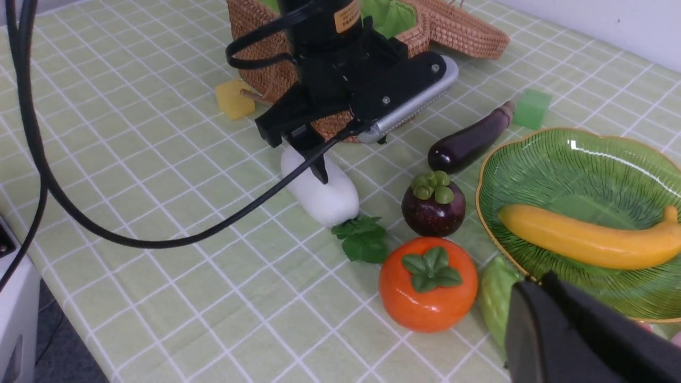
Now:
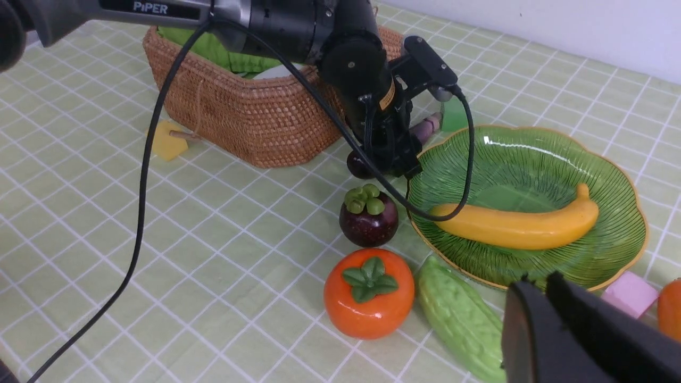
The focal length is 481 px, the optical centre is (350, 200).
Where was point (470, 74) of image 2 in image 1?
[556, 75]
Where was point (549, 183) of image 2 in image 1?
[632, 200]
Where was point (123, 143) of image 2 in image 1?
[192, 96]
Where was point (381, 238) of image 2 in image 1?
[445, 229]
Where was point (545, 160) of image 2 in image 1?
[631, 175]
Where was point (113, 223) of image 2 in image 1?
[173, 173]
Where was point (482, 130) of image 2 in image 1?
[566, 133]
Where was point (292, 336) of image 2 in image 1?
[339, 316]
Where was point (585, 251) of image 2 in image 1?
[665, 279]
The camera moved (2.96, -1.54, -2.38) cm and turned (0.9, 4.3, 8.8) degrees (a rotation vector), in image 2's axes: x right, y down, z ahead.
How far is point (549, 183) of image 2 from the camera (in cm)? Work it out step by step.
Match in image 1: (632, 200)
Lens distortion: small
Corrected for the turn = (632, 200) rotated by (-0.9, -4.3, -8.8) degrees = (583, 169)
Shift in x = 583 - 549 = 34 px
Pixels from centre = 583 - 350 = 233 px
Depth = (focal length × move right - pixels from centre × move ahead) / shift = (481 × 2.96 - 233 × (-2.38)) / 34 = (1423.76 - (-554.54)) / 34 = 1978.3 / 34 = 58.2 cm
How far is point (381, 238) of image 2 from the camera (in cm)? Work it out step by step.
Match in image 1: (445, 229)
Lens distortion: small
Corrected for the turn = (445, 229) rotated by (-0.9, -4.3, -8.8) degrees = (412, 224)
Shift in x = 412 - 381 = 31 px
Pixels from centre = 412 - 350 = 62 px
Depth = (focal length × move right - pixels from centre × move ahead) / shift = (481 × 2.96 - 62 × (-2.38)) / 31 = (1423.76 - (-147.56)) / 31 = 1571.32 / 31 = 50.7 cm
